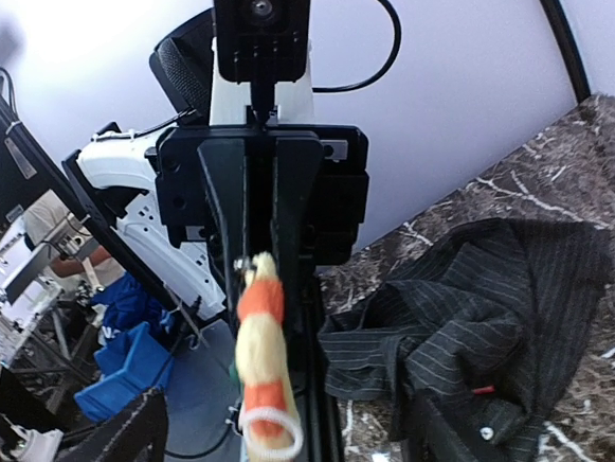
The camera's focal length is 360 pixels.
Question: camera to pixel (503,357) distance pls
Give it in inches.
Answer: 10.6 inches

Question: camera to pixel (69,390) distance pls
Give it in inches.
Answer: 105.2 inches

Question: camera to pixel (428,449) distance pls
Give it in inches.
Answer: 3.2 inches

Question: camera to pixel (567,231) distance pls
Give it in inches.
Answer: 14.6 inches

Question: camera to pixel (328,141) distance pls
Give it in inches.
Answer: 6.6 inches

